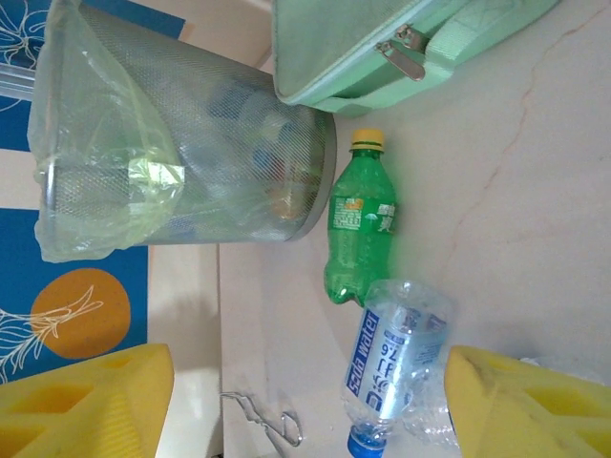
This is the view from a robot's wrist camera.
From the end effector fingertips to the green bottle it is 24.4 cm.
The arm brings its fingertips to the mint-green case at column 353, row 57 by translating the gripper 3.4 cm right, 6.1 cm up and 24.1 cm forward.
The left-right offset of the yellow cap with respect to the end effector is 5.2 cm right.
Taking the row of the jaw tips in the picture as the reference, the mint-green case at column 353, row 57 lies above it.
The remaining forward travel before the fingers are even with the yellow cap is 26.9 cm.
